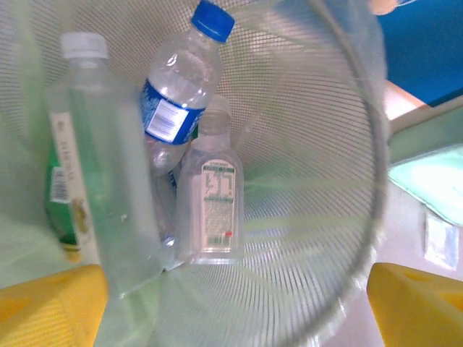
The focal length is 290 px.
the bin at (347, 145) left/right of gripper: right
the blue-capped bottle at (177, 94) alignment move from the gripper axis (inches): left by 1.7, up by 1.3
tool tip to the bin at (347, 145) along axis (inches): 4.6
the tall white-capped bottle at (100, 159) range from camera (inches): 8.1
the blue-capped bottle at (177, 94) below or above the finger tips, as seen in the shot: above
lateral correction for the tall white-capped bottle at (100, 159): left
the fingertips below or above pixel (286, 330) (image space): above
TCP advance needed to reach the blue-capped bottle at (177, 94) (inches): 5.8
